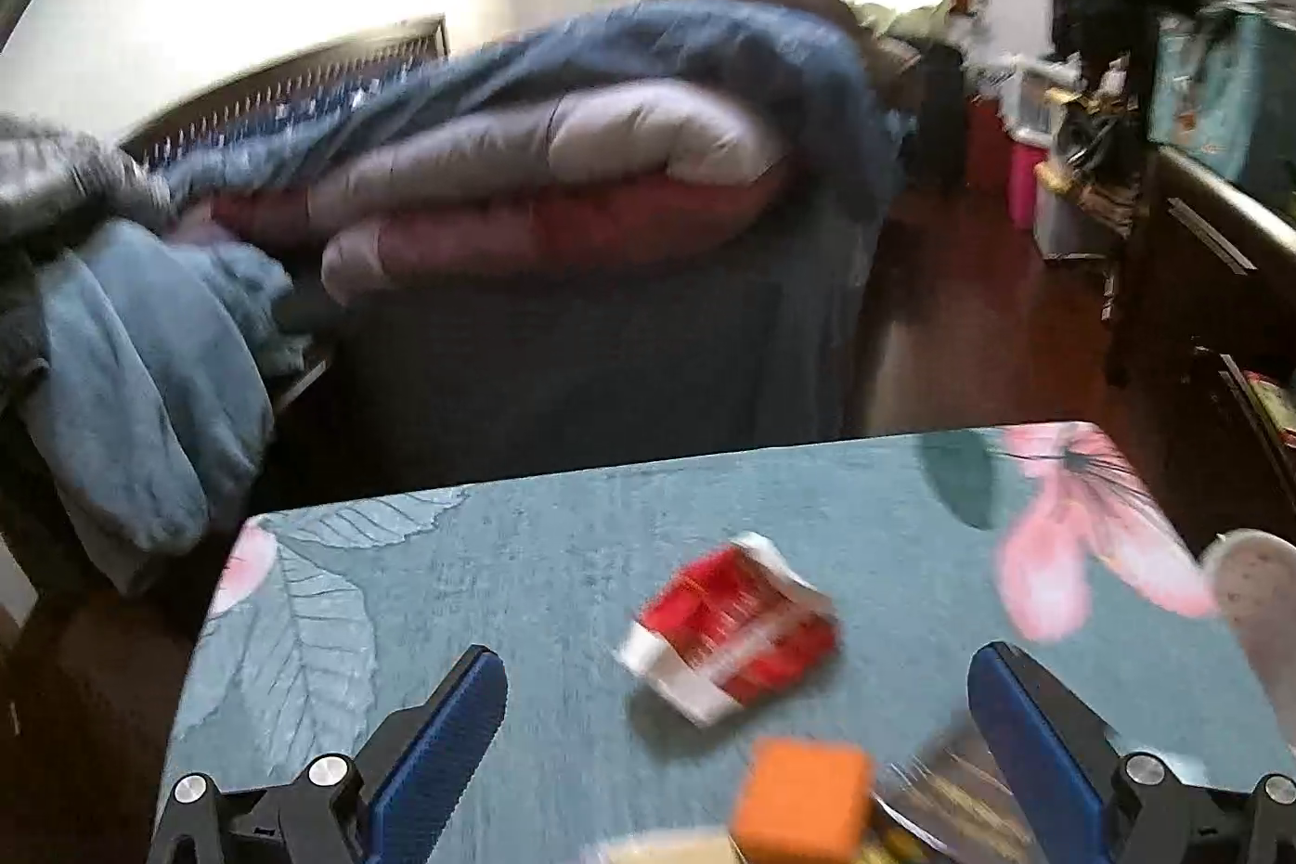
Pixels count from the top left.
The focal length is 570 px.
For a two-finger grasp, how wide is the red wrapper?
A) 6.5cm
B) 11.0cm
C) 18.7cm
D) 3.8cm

A) 6.5cm

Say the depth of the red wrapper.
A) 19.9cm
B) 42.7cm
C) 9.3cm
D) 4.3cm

A) 19.9cm

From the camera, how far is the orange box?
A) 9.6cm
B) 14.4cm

B) 14.4cm

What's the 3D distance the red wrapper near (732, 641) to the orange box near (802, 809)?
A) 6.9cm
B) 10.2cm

A) 6.9cm

